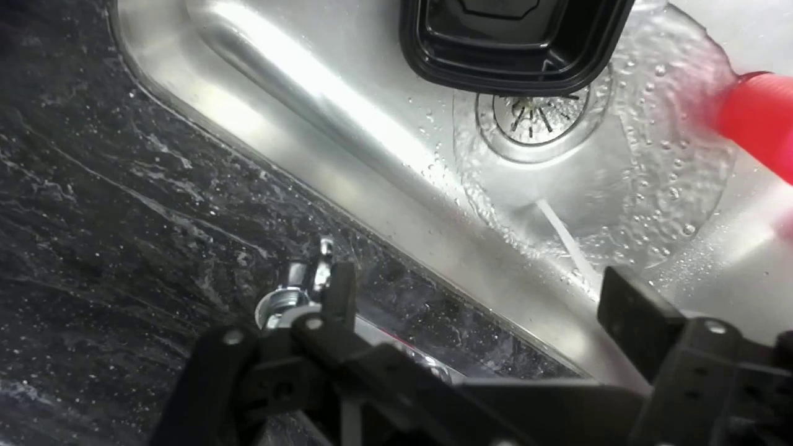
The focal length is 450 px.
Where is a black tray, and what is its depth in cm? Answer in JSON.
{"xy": [497, 47], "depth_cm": 34.2}
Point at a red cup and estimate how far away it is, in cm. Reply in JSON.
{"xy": [756, 116], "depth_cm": 35.4}
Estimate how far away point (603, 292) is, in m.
0.16
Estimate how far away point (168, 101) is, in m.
0.22
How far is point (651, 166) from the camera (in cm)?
41.9
